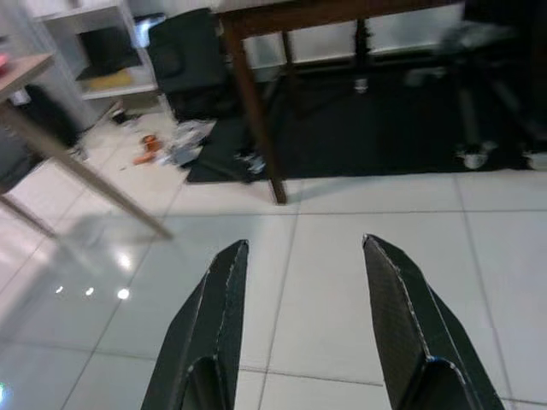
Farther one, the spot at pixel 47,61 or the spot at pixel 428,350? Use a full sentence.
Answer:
When the spot at pixel 47,61 and the spot at pixel 428,350 are compared by camera distance, the farther is the spot at pixel 47,61.
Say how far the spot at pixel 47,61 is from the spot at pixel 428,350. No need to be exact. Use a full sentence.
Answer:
In the real scene, the spot at pixel 47,61 and the spot at pixel 428,350 are separated by 100 cm, point to point.
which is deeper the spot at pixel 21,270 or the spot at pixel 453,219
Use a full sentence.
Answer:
Between the spot at pixel 21,270 and the spot at pixel 453,219, the more distant from the lens is the spot at pixel 21,270.
